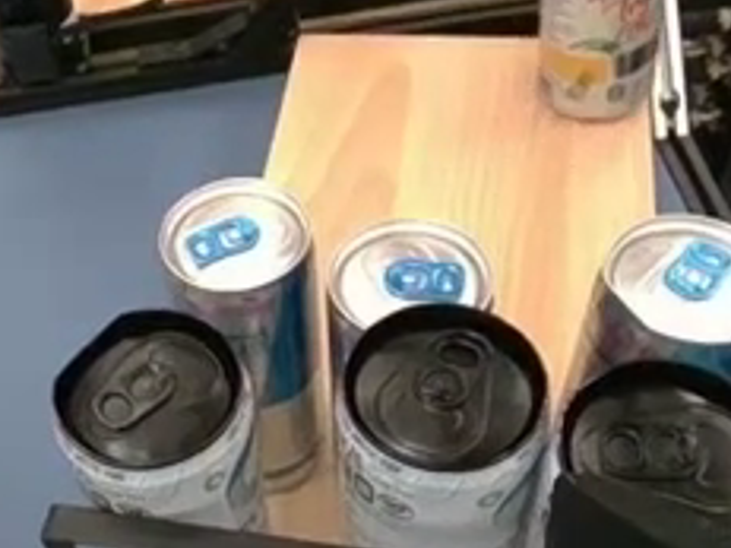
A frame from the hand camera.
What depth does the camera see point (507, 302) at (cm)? ~50.9 centimetres
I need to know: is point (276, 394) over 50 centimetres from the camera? no
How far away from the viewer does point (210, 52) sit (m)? ~0.694 metres
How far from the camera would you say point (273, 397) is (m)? ~0.381 metres
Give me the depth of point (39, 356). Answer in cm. ~54.6 centimetres
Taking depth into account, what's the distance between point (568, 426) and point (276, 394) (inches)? ~5.1 inches
